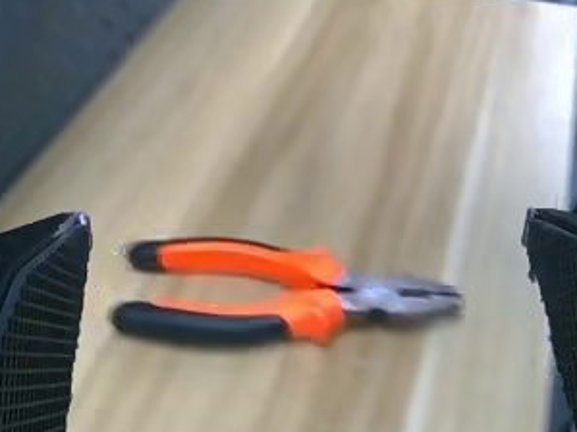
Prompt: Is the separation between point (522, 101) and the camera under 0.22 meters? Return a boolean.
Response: False

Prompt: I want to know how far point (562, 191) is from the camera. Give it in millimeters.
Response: Approx. 409 millimeters

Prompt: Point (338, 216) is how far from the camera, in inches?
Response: Approx. 15.7 inches

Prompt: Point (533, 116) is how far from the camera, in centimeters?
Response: Approx. 45.6 centimeters

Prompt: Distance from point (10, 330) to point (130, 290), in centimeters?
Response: Approx. 29.7 centimeters

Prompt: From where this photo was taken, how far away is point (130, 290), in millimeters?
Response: Approx. 364 millimeters

